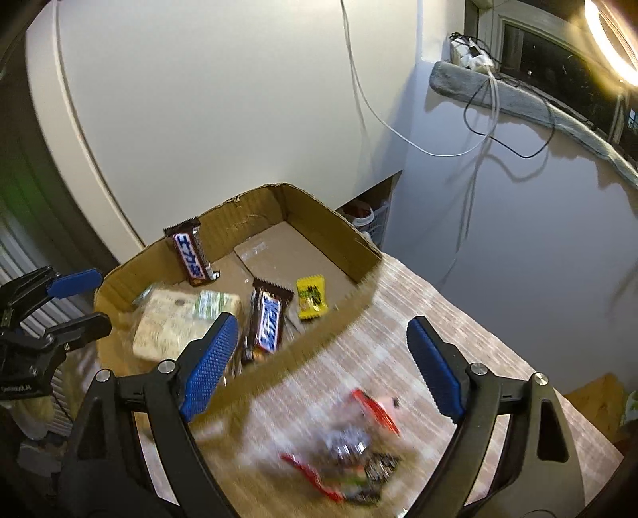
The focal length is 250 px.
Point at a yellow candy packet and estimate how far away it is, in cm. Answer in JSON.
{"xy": [311, 288], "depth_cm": 23.4}
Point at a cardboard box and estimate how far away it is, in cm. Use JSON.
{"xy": [247, 238], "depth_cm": 29.4}
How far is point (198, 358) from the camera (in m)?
0.074
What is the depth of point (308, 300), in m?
0.225
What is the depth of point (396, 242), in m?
0.829
